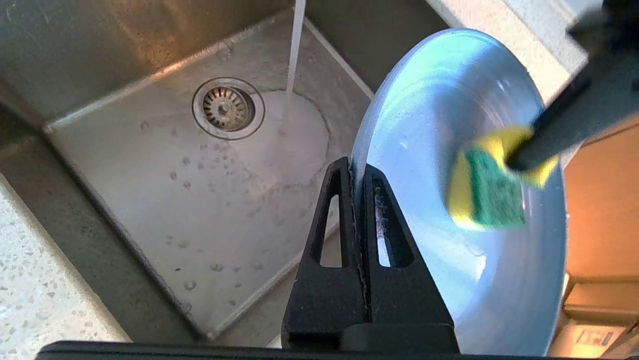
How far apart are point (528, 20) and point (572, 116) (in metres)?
0.41

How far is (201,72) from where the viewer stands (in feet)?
1.75

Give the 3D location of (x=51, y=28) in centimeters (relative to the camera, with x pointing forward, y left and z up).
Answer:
(35.5, 29.7, 17.2)

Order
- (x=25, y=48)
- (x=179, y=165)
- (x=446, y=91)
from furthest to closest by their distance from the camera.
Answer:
(x=179, y=165) > (x=25, y=48) > (x=446, y=91)

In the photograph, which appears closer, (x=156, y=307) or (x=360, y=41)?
(x=156, y=307)

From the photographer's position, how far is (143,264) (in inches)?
16.54

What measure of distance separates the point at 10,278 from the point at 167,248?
0.739 ft

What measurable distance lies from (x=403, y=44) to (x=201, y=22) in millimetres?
319

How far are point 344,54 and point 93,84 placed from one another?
0.42m

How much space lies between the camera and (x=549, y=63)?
45.6cm

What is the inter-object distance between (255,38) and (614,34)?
21.07 inches

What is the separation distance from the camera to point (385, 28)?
527 mm

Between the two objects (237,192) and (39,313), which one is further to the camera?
(237,192)

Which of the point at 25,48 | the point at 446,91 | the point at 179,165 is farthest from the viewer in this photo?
the point at 179,165

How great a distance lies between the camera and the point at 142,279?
38.9 cm

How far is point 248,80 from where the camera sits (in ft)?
1.83

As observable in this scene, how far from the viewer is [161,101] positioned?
49.8 cm

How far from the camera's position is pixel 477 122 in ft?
0.72

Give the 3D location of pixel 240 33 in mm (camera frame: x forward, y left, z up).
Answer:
(575, 142, 267)

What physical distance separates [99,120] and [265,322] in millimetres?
369

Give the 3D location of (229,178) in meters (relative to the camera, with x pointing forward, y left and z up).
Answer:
(0.496, 0.140, 0.009)

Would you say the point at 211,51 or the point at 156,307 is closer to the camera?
the point at 156,307

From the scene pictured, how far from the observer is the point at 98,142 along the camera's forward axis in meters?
0.45
